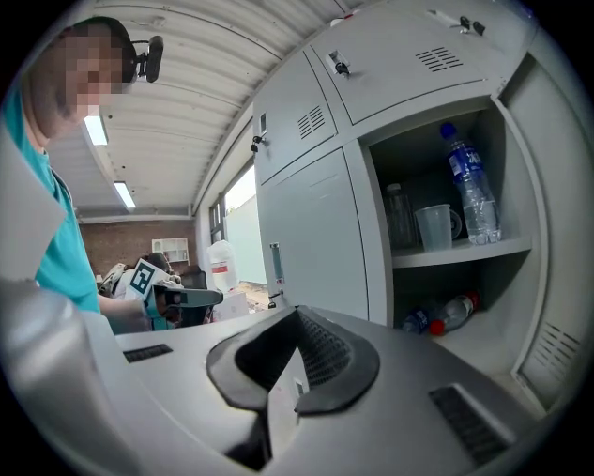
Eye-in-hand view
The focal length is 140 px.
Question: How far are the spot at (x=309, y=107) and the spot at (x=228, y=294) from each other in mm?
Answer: 1470mm.

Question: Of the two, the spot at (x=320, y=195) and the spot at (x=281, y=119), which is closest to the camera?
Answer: The spot at (x=320, y=195).

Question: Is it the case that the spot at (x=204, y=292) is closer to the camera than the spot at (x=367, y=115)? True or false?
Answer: False.

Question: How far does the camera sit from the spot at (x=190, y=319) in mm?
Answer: 218mm.

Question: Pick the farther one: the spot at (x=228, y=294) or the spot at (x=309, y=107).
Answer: The spot at (x=228, y=294).

